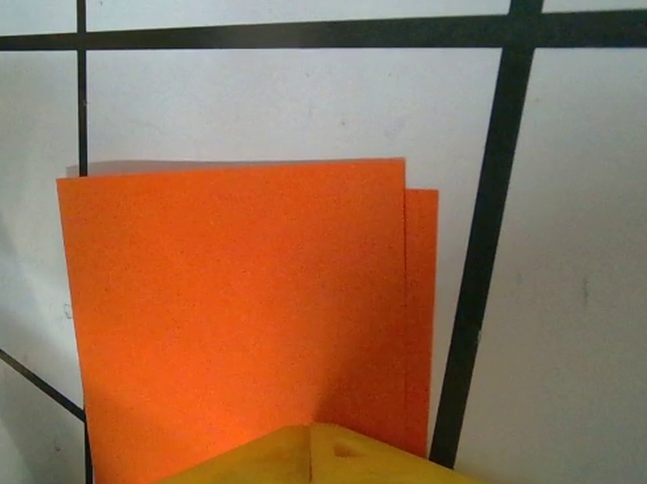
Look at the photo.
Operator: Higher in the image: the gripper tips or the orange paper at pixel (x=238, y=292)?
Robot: the orange paper at pixel (x=238, y=292)
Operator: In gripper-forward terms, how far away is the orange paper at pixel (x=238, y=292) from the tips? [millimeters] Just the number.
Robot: 19
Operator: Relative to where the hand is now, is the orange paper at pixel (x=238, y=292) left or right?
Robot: left
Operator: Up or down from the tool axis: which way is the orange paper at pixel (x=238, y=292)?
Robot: up
